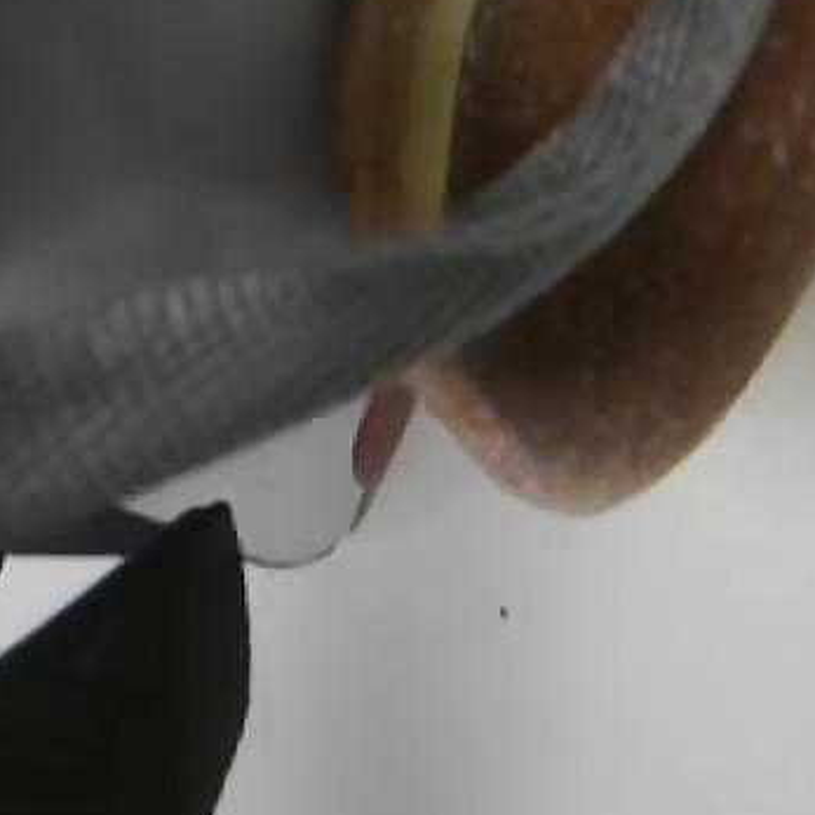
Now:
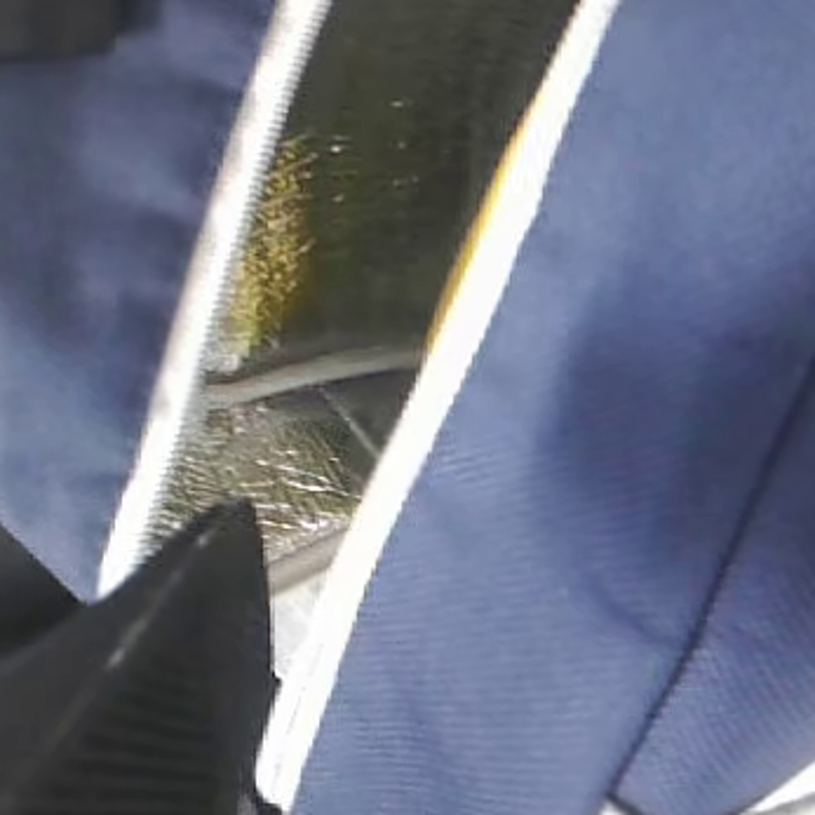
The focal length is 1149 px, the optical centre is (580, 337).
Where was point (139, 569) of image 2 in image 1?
on the gripper
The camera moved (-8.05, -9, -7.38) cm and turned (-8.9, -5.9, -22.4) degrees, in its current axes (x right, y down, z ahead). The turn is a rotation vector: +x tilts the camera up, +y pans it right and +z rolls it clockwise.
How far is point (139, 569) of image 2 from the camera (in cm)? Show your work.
In image 1: it moves with the camera, so can't triangulate
Estimated depth ≈ 10.2 cm
